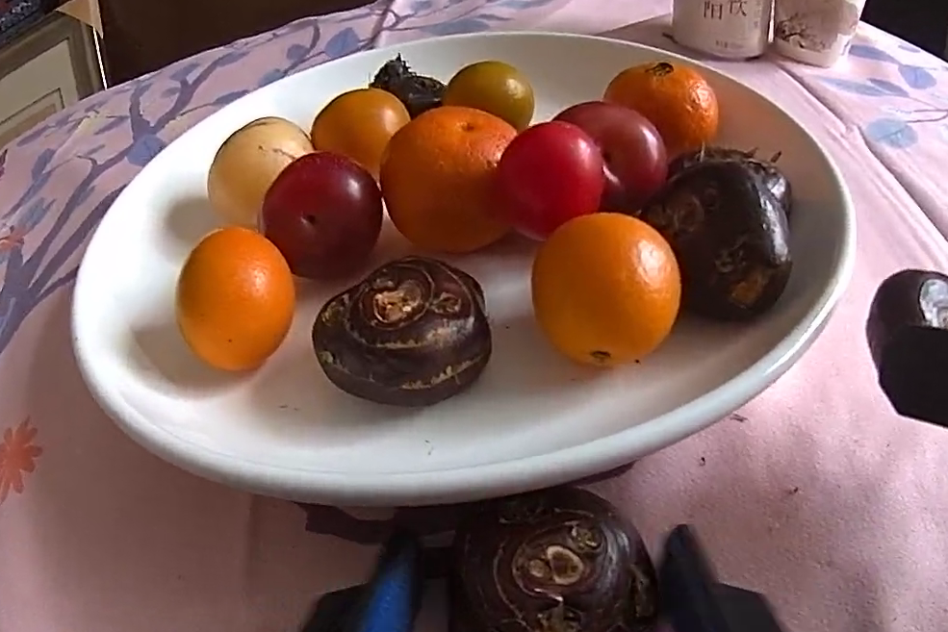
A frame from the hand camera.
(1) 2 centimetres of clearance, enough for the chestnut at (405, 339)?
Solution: no
